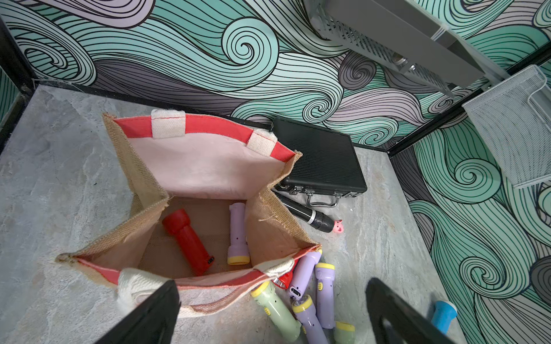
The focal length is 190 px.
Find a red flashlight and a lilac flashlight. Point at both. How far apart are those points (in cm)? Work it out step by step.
Red flashlight: pixel (176, 222), depth ≈ 36.5 cm
Lilac flashlight: pixel (324, 269), depth ≈ 45.5 cm
Difference in the image plane ≈ 32.8 cm
Depth difference = 45.5 - 36.5 = 9.0 cm
Total distance = √(difference in the image plane² + depth difference²) = √(32.8² + 9.0²) = 34.0 cm
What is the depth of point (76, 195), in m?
0.35
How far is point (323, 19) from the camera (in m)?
0.29
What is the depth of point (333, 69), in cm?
52.2
